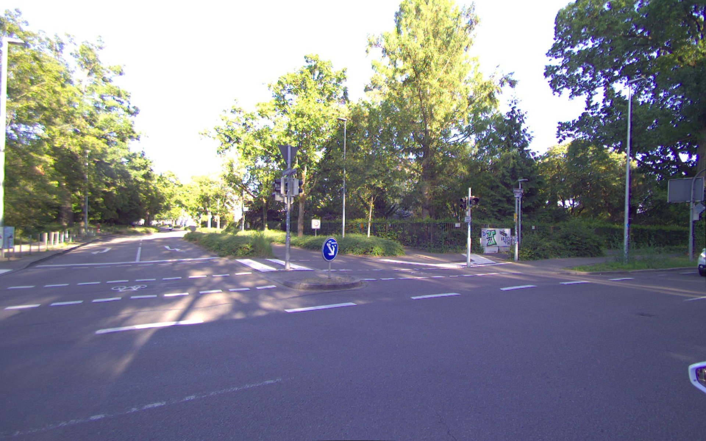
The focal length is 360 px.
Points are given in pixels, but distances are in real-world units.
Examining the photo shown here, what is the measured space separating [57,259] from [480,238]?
69.2 feet

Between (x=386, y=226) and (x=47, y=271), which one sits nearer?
(x=47, y=271)

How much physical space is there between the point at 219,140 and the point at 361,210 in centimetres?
1474

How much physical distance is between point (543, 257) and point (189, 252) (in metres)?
17.4

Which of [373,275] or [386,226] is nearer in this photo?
[373,275]

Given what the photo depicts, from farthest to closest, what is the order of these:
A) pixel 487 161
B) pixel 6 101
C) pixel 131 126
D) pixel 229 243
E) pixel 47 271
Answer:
pixel 131 126 > pixel 487 161 > pixel 6 101 > pixel 229 243 > pixel 47 271

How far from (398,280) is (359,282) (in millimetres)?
1289

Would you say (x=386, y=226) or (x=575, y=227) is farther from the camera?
(x=386, y=226)

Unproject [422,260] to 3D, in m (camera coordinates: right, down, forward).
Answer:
(3.17, 1.71, 17.28)

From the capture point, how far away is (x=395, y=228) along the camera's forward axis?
26.2 metres

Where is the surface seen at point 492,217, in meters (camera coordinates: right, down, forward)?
(10.18, -0.43, 26.97)

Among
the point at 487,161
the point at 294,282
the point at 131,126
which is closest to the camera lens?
the point at 294,282

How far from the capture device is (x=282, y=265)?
1266 centimetres

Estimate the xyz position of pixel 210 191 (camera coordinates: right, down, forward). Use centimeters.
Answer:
(-2662, -558, 6634)

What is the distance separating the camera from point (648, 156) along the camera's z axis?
2671 centimetres

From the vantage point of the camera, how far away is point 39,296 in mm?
7751

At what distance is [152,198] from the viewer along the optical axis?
68.0m

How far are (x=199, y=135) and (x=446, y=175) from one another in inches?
753

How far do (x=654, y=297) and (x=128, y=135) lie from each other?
4964 cm

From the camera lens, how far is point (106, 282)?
9.50m

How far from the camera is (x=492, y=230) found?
2241cm

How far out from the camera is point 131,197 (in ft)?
213

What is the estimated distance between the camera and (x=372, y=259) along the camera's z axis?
17.3 m
